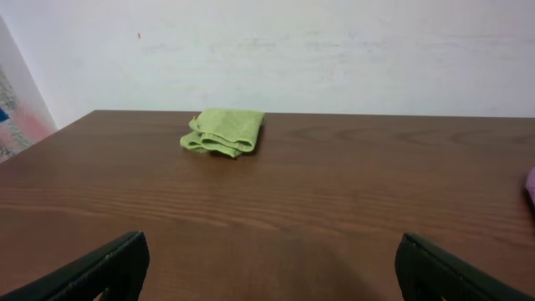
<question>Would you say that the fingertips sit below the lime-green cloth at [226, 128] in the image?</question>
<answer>Yes</answer>
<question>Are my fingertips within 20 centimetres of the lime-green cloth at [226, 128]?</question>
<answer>No</answer>
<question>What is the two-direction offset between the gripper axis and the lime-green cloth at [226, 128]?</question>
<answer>Left by 7.7 centimetres, then down by 10.4 centimetres</answer>
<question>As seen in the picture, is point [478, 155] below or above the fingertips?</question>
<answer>Above</answer>
